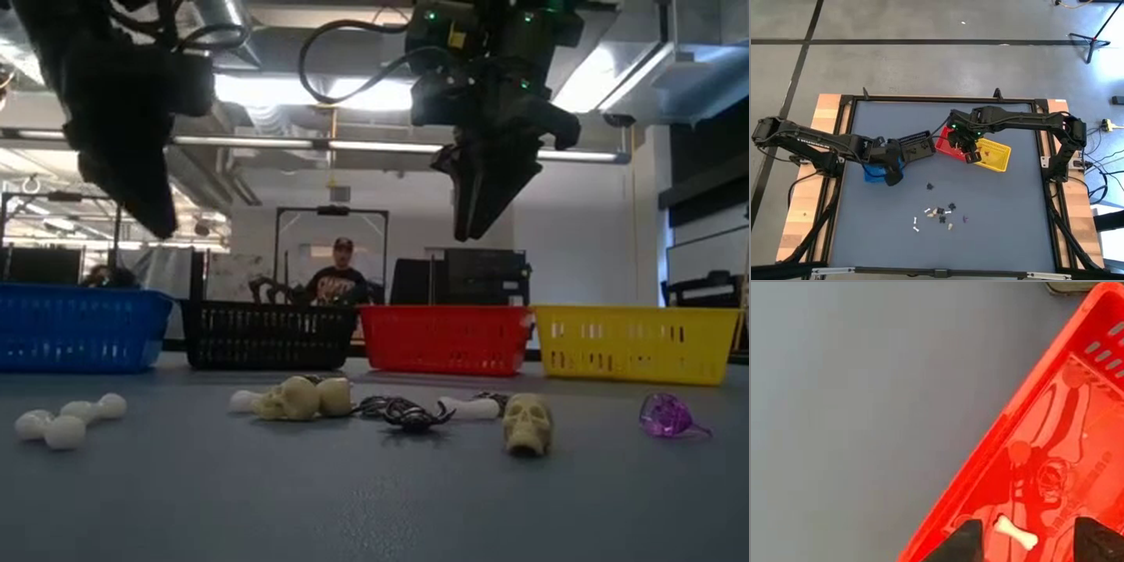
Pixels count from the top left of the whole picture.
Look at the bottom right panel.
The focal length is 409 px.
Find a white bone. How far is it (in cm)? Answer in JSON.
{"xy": [1018, 537], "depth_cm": 22.5}
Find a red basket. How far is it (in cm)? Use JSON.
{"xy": [1115, 449], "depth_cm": 22.9}
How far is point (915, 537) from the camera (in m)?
0.168
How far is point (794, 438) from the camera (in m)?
0.215
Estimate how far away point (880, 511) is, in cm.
22.2
